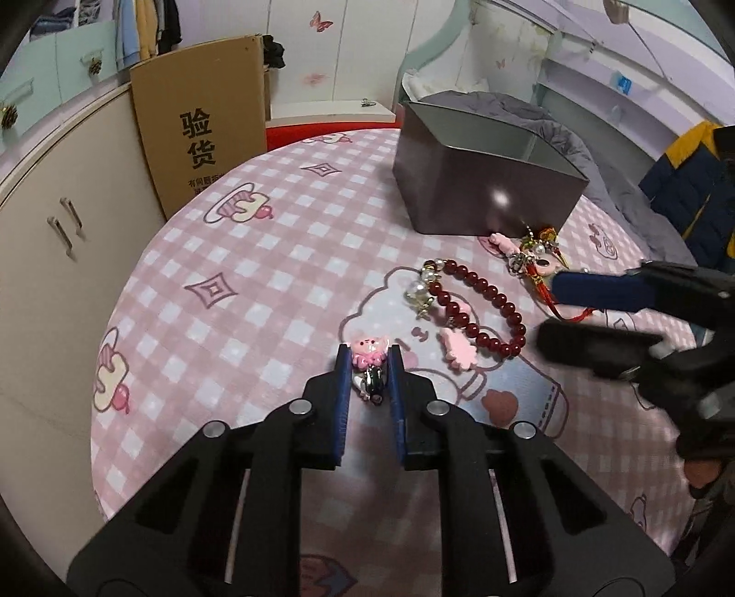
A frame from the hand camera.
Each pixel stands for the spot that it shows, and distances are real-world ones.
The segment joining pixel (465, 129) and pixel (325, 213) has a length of 15 centimeters.
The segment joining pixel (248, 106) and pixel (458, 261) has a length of 89 centimeters.
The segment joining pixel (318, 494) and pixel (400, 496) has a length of 3 centimeters.
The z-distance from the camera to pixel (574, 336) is 8 centimeters.
